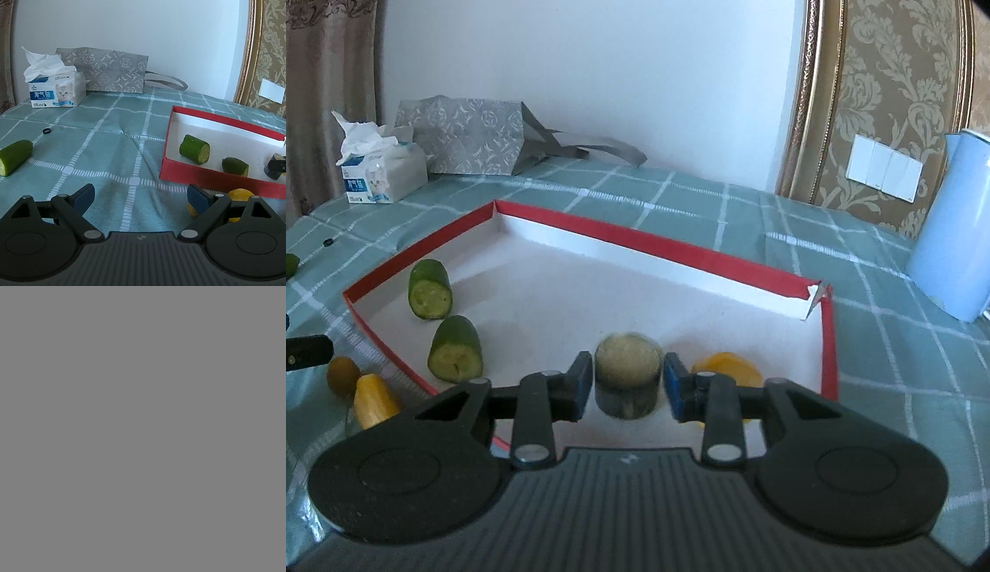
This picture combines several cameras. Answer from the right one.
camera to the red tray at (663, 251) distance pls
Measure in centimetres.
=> 26.8 cm
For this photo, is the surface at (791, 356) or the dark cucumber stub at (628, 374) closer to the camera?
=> the dark cucumber stub at (628, 374)
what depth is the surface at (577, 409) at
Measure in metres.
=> 0.092 m
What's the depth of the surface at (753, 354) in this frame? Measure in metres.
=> 0.208 m
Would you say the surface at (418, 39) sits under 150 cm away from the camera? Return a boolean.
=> true
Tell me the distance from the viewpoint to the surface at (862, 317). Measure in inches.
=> 10.0 in
